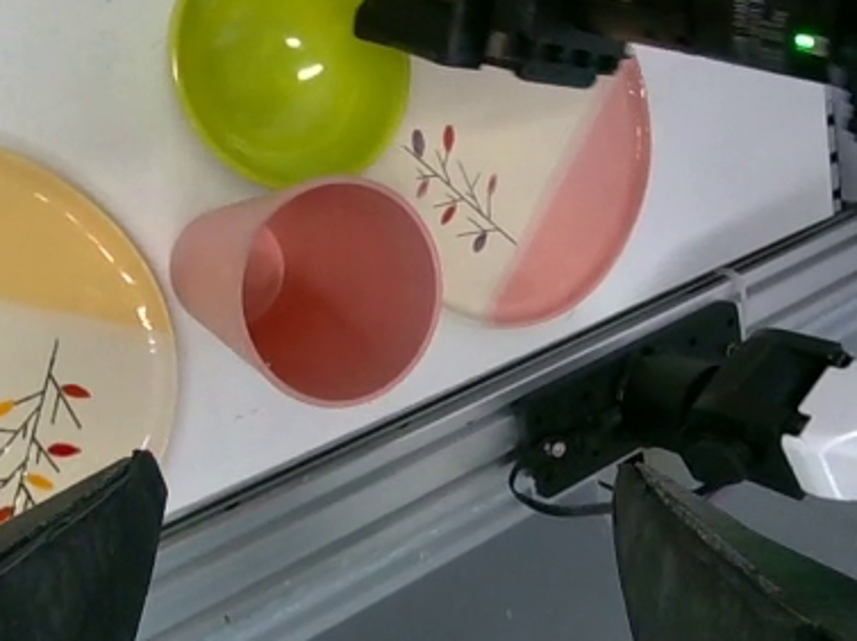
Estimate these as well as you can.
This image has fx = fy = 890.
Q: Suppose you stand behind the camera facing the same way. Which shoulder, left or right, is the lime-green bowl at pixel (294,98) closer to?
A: Left
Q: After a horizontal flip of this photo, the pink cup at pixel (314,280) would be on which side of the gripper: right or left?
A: Right
